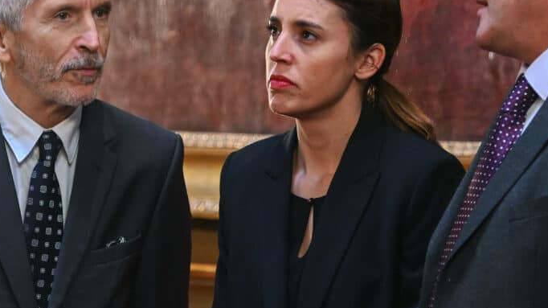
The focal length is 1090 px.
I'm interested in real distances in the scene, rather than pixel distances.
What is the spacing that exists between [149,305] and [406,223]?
0.66m

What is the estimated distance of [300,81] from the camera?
9.10 feet

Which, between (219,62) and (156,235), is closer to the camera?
(156,235)

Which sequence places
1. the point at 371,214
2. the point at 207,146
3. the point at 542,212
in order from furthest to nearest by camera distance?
the point at 207,146 > the point at 371,214 > the point at 542,212

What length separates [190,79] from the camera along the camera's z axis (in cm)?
385

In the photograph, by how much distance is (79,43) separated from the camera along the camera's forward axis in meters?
2.63

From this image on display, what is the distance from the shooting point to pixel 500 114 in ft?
7.22

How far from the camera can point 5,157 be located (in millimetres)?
2594

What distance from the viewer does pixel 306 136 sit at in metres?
2.86

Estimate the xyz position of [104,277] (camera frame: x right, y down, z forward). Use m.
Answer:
(-0.40, 0.29, 2.58)

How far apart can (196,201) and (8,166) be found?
125 cm

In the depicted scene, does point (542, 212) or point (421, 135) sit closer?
point (542, 212)

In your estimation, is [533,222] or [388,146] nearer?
[533,222]

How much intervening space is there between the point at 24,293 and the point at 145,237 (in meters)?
0.34

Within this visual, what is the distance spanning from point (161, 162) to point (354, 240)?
20.7 inches

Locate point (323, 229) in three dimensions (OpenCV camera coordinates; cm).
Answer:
(12, 19, 269)

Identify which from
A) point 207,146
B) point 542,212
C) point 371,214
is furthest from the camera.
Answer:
point 207,146

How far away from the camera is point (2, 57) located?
268 centimetres

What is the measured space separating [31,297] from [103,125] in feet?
1.55

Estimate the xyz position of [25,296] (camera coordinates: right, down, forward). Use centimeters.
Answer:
(-57, 32, 249)

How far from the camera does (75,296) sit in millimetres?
2537

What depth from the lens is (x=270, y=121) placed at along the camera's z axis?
148 inches

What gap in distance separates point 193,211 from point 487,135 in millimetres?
1715
